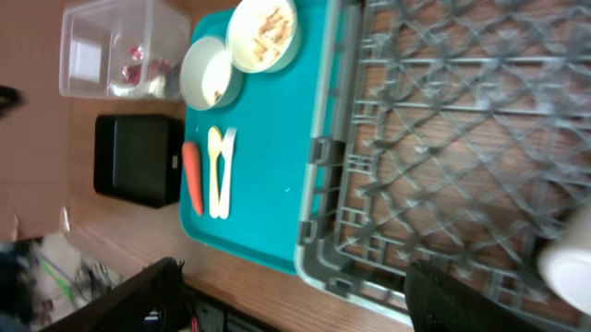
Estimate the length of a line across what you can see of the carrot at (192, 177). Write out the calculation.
True size: about 12.6 cm
Edges: (190, 142), (195, 210)
Size in pixels = sqrt((195 - 190)^2 + (210 - 142)^2) = 68 px
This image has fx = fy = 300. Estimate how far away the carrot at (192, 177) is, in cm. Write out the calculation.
Distance = focal length * true size / size in pixels = 300 * 12.6 / 68 = 55.6 cm
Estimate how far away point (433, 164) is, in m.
0.351
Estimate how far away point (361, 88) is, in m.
0.391
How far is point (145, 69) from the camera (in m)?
0.499
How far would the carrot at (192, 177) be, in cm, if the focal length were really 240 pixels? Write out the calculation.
Distance = focal length * true size / size in pixels = 240 * 12.6 / 68 = 44.5 cm
